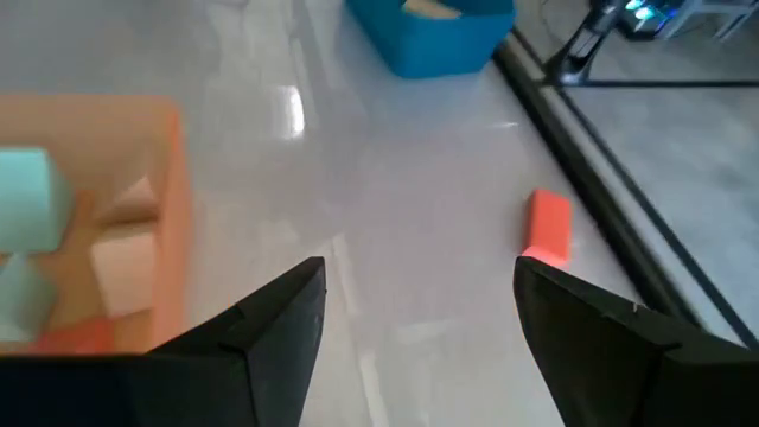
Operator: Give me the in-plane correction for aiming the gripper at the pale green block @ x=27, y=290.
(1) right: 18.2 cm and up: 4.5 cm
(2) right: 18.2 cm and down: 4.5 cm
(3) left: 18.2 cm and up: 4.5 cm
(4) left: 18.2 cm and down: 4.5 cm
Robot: 4
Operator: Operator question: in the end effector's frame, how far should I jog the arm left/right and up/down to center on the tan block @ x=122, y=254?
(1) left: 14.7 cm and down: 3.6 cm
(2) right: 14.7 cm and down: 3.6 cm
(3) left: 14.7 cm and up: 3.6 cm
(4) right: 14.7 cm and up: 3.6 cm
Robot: 1
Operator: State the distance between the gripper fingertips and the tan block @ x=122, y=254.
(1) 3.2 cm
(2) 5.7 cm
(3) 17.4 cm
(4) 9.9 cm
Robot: 3
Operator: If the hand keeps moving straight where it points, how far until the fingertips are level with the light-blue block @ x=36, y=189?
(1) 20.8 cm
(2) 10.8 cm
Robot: 2
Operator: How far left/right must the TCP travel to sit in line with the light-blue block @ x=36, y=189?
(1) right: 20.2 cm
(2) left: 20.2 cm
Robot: 2
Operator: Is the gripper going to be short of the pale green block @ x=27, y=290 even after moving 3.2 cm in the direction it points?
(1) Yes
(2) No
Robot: 1
